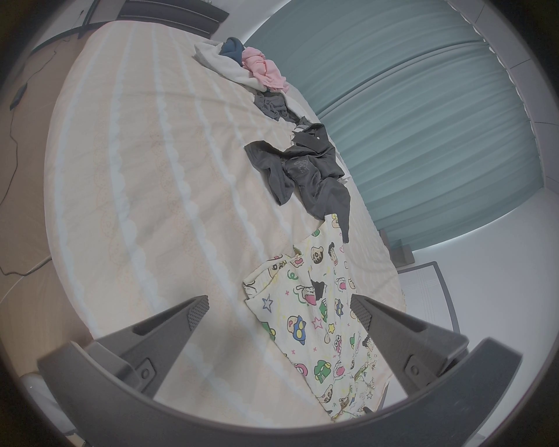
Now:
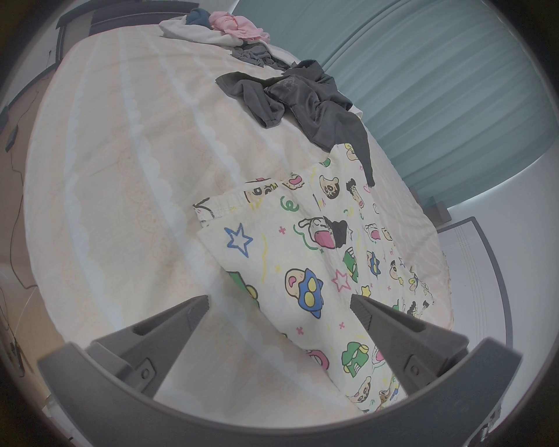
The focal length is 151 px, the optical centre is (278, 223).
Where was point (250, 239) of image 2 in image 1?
[272, 301]
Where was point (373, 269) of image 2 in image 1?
[338, 312]
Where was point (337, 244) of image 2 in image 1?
[316, 298]
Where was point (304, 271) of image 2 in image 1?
[297, 317]
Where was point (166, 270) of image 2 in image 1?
[229, 323]
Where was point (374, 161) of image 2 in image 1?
[353, 217]
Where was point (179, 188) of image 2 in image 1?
[230, 268]
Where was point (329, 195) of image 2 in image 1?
[315, 260]
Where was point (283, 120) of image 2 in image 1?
[291, 195]
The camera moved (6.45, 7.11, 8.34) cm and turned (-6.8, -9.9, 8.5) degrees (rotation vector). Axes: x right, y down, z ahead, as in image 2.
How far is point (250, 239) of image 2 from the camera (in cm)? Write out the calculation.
Same point in image 1: (272, 301)
Lens distortion: too large to triangulate
Depth by eye: about 13.0 cm
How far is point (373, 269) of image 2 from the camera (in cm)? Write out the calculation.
Same point in image 1: (338, 312)
Lens distortion: too large to triangulate
Depth by eye: about 22.5 cm
